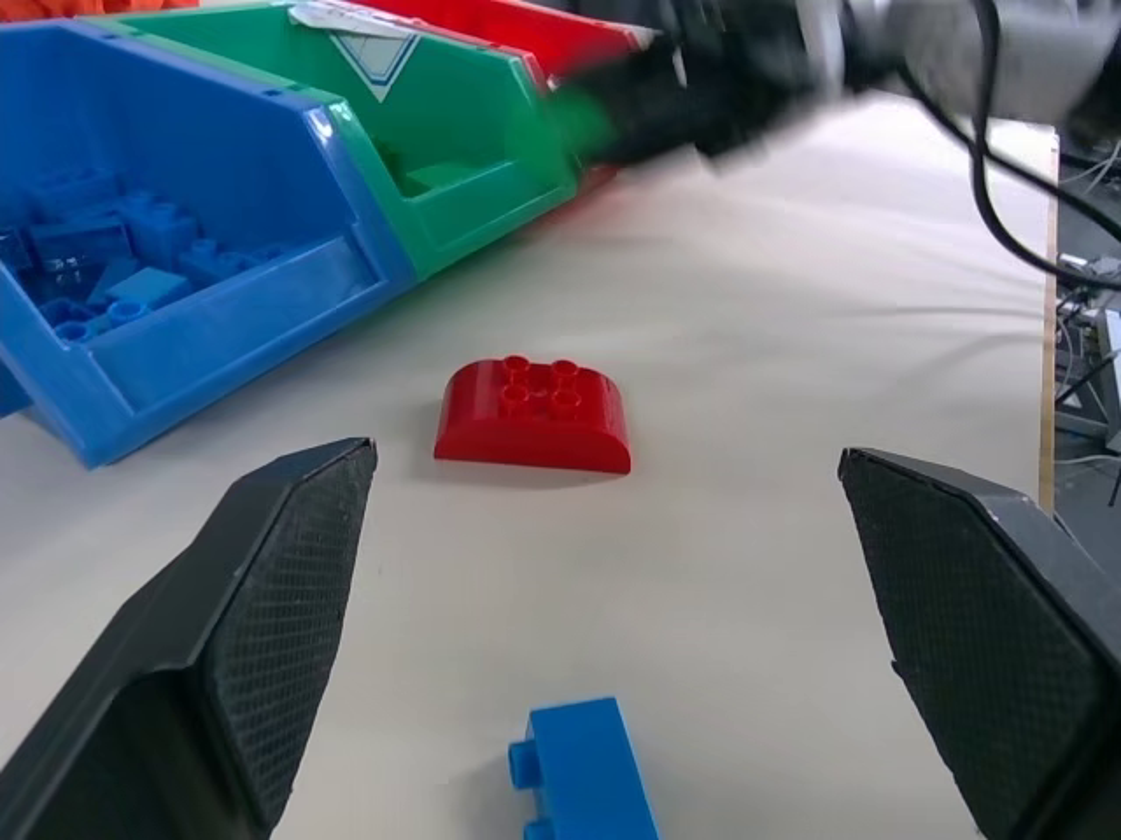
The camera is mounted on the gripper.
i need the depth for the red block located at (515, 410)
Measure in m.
It's roughly 0.211 m from the lens.
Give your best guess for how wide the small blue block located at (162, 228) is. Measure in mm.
Just about 30 mm.
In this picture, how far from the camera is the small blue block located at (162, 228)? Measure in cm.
It's about 26.3 cm away.
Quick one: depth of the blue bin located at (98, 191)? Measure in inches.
Estimated at 10.6 in.
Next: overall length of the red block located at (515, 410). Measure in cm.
My estimate is 5.7 cm.
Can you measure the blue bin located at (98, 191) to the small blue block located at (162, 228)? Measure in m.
Approximately 0.034 m.
